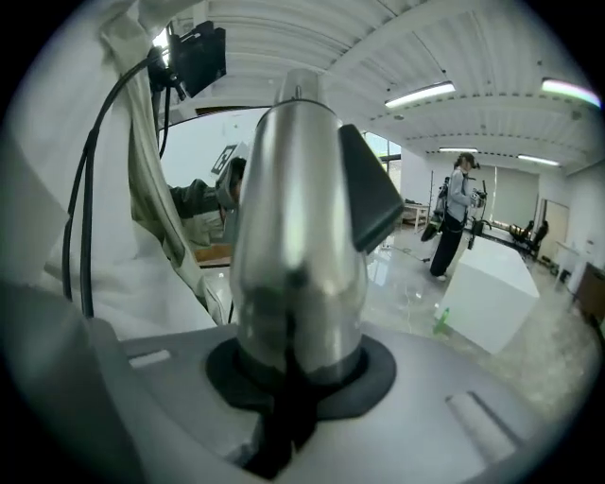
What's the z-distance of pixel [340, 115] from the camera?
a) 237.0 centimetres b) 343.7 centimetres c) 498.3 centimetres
a

